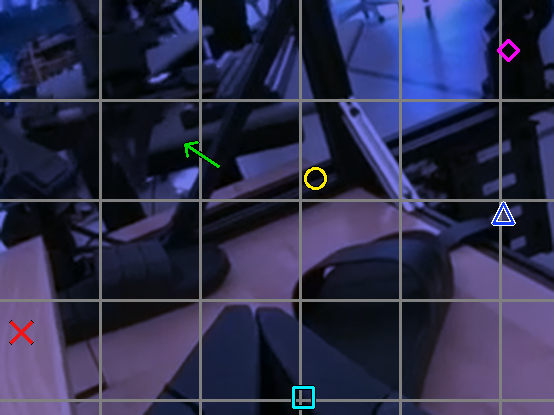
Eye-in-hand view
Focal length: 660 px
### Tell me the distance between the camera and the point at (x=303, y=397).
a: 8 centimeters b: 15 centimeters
a

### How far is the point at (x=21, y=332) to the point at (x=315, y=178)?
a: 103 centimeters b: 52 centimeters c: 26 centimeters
b

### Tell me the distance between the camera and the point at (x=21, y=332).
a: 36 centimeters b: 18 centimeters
a

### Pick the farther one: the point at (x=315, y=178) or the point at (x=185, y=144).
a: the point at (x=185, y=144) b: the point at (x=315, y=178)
a

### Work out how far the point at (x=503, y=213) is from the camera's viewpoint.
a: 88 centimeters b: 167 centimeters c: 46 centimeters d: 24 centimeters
a

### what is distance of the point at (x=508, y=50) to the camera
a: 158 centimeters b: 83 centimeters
b

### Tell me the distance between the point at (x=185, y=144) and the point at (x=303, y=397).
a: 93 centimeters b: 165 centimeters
a

